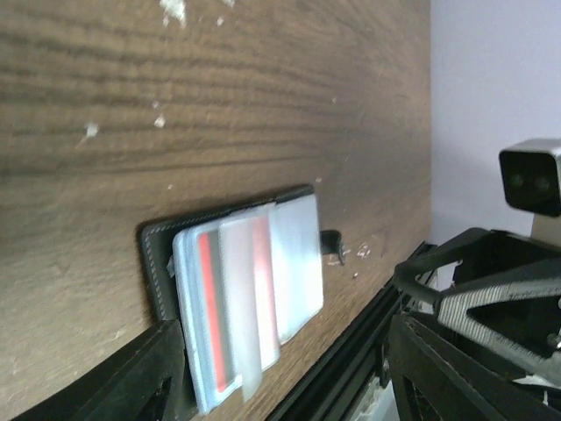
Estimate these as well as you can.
<question>what depth is the spot at pixel 14,271 at
(in m) A rough figure will do.</question>
<answer>Roughly 0.11 metres.</answer>
<question>What is the distance between the camera and the spot at pixel 251,102 (m)? A rough figure will do.</question>
<answer>Roughly 0.21 metres.</answer>
<question>Which of the spot at pixel 96,324 and the spot at pixel 227,321 is the camera farther from?</question>
<answer>The spot at pixel 227,321.</answer>
<question>What's the camera depth reading for the spot at pixel 346,334 (m)? A rough figure will do.</question>
<answer>Roughly 0.36 metres.</answer>
